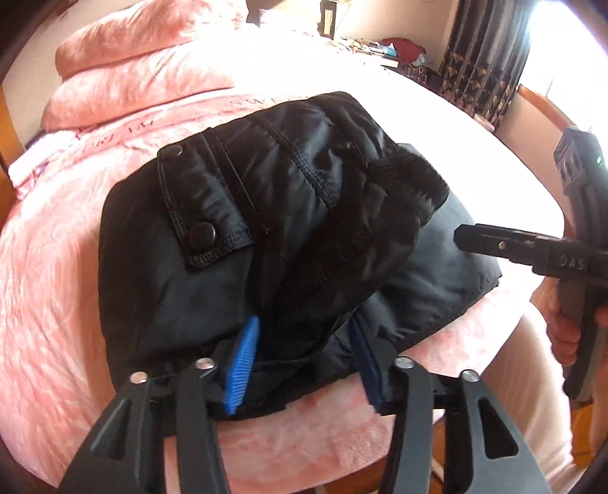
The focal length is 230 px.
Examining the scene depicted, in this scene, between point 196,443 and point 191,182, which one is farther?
point 191,182

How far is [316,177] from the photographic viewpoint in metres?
0.120

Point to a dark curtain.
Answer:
[483, 57]

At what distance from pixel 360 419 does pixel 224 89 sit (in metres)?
0.687

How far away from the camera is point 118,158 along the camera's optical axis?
0.292 metres

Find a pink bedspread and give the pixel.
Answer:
[57,304]

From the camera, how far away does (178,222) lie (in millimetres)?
115

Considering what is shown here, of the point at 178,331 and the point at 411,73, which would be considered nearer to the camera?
the point at 178,331

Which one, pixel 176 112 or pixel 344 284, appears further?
pixel 176 112

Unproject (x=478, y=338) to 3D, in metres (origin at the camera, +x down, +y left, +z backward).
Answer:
(0.081, -0.175, -0.175)

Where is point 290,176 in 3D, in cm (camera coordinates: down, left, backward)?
(-4.4, 0.7, -11.9)

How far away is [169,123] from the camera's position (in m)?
0.350

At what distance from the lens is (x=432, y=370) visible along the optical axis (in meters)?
0.159

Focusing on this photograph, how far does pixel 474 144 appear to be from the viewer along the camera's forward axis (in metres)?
0.438

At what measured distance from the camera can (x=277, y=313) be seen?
119 mm

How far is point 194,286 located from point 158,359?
51 millimetres

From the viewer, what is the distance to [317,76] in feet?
1.865

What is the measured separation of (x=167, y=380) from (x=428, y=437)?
3.33 inches

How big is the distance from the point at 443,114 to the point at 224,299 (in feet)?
2.637
